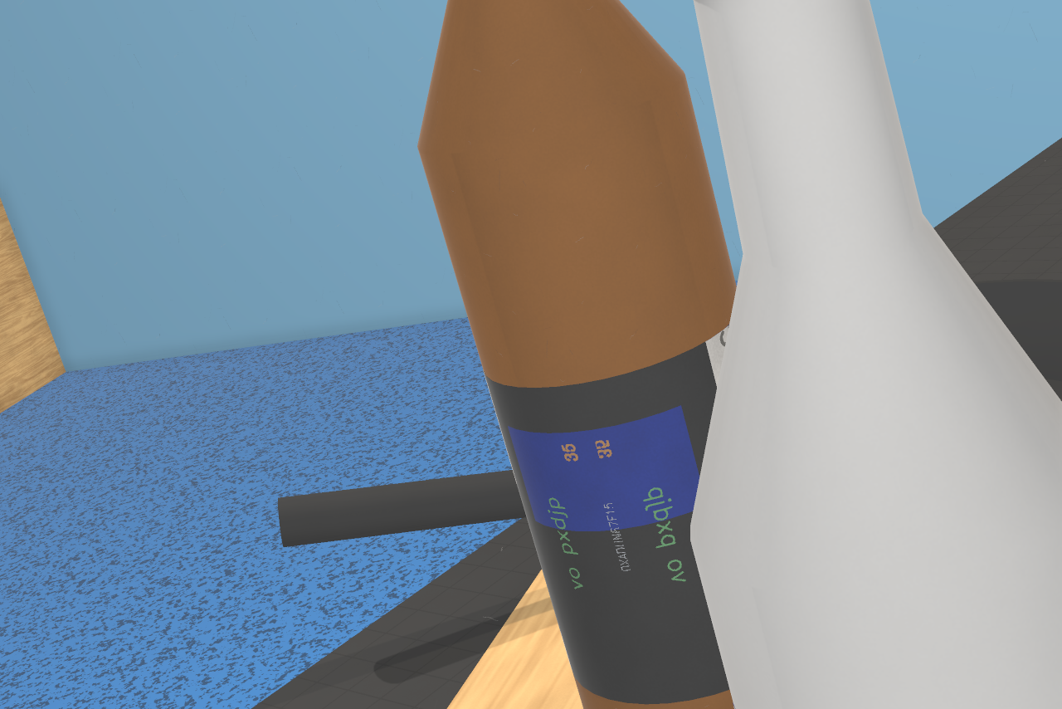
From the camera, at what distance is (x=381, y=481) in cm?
277.3

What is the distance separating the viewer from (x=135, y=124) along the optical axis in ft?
12.221

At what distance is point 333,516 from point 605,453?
0.755 feet

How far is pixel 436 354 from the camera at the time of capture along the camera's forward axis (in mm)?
3383

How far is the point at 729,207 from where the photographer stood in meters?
3.248

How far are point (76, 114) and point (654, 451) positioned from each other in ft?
11.427

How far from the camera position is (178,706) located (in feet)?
7.153

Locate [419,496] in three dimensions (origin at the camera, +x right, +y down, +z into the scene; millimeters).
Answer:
(-49, 62, 721)

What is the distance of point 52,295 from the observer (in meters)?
4.017

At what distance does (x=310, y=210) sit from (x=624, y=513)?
3172mm

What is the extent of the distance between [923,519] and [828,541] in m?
0.016

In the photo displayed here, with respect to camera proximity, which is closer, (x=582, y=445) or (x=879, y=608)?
(x=879, y=608)

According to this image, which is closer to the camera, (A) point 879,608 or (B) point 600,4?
(A) point 879,608

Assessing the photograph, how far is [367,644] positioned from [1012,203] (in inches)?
22.99

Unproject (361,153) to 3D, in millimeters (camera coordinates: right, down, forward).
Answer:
(-362, -429, 3525)

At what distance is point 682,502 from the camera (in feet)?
1.711

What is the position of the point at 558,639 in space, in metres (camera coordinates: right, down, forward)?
(0.012, 0.120, 0.694)

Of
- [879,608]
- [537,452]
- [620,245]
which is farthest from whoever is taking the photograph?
[537,452]

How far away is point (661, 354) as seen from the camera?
50.8 centimetres

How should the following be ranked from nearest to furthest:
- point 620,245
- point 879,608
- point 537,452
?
point 879,608
point 620,245
point 537,452

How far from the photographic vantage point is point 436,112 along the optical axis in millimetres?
509

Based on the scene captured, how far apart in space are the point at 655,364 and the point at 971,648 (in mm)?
239

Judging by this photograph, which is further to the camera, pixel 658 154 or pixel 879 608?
pixel 658 154
